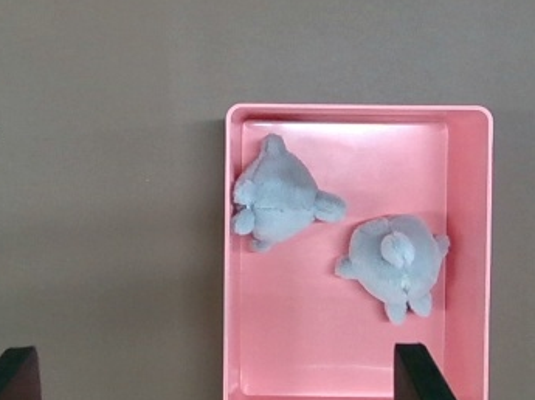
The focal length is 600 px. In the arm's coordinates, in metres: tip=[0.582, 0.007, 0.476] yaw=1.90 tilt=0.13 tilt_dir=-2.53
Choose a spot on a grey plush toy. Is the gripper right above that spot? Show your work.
Grey plush toy: at (278, 197)
Spot straight below the gripper: (256, 204)
Error right in the image ≈ 0.021 m
Error up in the image ≈ 0.005 m
Image right, in the arm's axes = (cos(yaw), sin(yaw)) = (cos(1.90), sin(1.90)) = (-0.323, 0.946)
Image up, in the arm's axes = (-sin(yaw), cos(yaw)) = (-0.946, -0.323)
Move = error right × image right + error up × image up = 0.021 × (-0.323, 0.946) + 0.005 × (-0.946, -0.323) = (-0.012, 0.018) m
Target = tip + move = (0.582, 0.007) + (-0.012, 0.018) = (0.570, 0.025) m
Distance to move = √((-0.012)² + 0.018²) = 0.022 m
Lined up (within 0.02 m)? 0.022 ≥ 0.02, so no
